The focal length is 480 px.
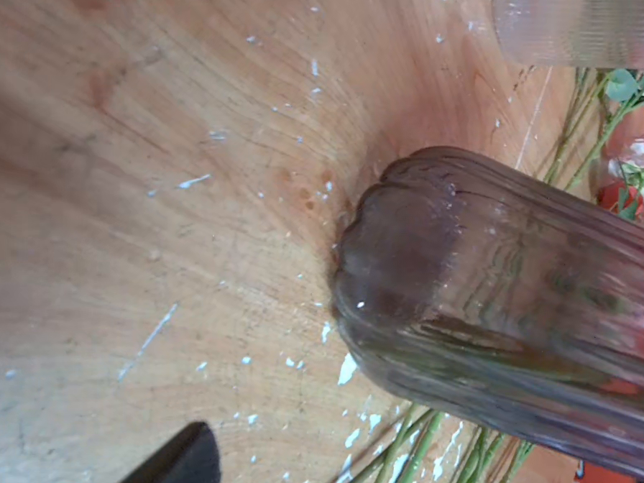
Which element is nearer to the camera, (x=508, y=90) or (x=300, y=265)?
(x=300, y=265)

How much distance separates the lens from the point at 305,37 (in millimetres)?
162

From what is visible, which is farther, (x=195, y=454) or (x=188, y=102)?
(x=188, y=102)

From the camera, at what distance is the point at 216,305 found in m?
0.17

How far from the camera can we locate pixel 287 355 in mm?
199

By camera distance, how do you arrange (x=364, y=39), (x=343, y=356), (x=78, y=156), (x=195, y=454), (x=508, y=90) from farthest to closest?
(x=508, y=90) > (x=343, y=356) > (x=364, y=39) > (x=78, y=156) > (x=195, y=454)

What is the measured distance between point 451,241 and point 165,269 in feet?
0.29

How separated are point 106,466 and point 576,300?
14.3cm

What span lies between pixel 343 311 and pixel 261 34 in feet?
0.33

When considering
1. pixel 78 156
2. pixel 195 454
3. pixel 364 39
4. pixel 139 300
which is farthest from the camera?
pixel 364 39

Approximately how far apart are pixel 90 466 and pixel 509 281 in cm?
12.8

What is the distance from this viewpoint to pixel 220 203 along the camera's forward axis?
0.527 ft

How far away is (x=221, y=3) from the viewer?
0.464ft

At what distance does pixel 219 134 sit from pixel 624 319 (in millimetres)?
134

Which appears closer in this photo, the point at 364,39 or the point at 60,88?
the point at 60,88

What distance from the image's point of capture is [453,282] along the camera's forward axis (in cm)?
16.7

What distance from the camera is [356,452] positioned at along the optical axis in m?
0.25

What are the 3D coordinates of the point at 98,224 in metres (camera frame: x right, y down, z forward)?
(-0.052, -0.005, 0.140)

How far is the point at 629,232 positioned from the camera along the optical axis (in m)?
0.15

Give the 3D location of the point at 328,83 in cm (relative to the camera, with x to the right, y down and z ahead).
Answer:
(0.3, -5.4, 17.4)

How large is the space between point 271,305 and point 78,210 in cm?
7.0

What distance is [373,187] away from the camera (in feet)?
0.64

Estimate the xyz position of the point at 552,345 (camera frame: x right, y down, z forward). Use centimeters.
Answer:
(7.3, 3.1, 14.6)
